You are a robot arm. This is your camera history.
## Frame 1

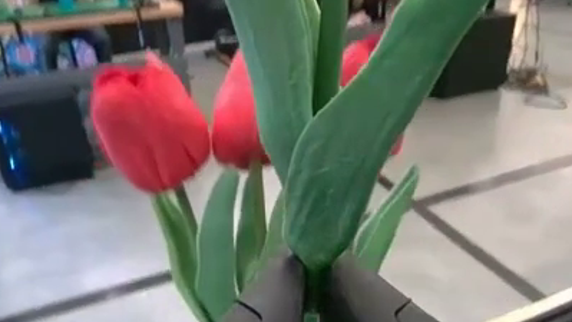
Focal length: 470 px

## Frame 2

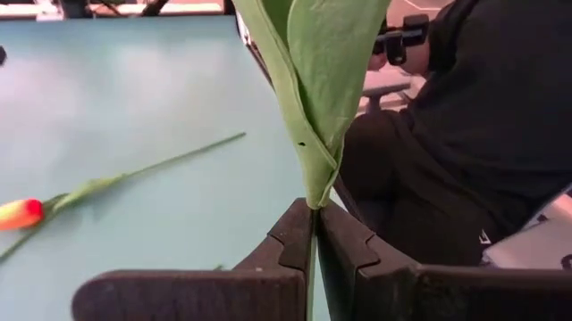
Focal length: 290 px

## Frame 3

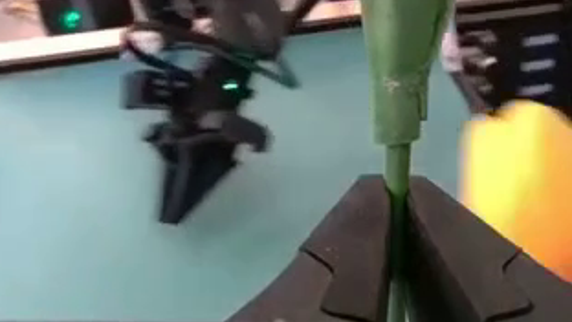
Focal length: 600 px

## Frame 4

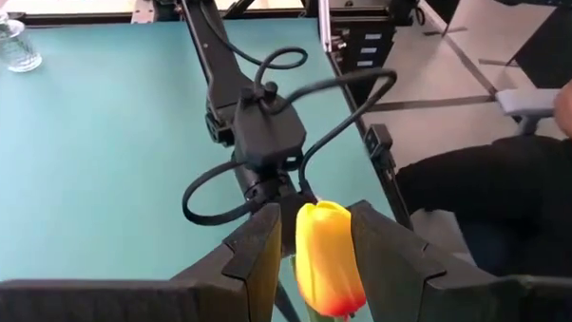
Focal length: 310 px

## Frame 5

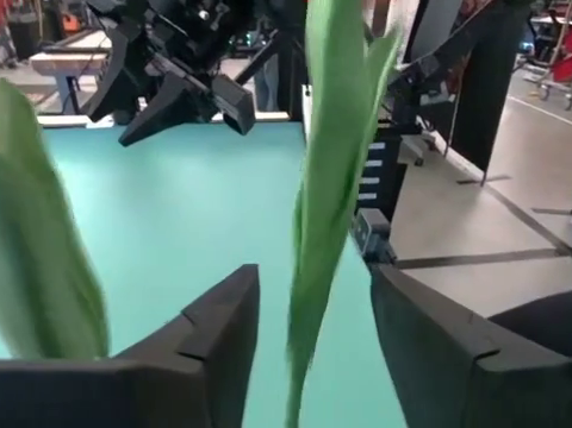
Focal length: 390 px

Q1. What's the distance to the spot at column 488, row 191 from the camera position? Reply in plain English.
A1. It's about 8.4 ft away.

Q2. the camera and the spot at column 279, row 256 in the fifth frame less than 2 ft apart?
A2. yes

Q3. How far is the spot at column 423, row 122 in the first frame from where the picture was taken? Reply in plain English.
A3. Depth: 10.4 ft.

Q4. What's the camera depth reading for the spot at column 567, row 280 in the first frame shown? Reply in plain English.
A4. 5.8 ft from the camera.

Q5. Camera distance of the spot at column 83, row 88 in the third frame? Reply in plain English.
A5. 2.8 ft.

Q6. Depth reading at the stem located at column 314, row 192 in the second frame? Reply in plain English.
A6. Roughly 0.3 ft.

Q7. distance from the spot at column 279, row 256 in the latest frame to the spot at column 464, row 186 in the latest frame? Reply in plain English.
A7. Approximately 8.0 ft.

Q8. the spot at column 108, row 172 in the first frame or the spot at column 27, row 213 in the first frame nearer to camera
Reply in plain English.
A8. That's the spot at column 27, row 213 in the first frame.

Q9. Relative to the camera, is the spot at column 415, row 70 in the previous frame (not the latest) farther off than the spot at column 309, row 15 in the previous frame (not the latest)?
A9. yes

